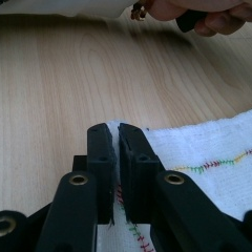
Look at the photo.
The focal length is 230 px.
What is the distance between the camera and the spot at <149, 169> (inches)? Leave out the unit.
3.0

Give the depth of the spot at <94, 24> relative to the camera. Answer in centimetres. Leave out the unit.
21.7

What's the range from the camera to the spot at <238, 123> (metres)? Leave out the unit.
0.194

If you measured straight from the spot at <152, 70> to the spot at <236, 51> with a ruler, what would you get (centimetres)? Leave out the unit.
10.7

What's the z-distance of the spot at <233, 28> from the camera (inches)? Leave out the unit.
7.8

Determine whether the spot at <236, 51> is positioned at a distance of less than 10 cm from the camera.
Nope.

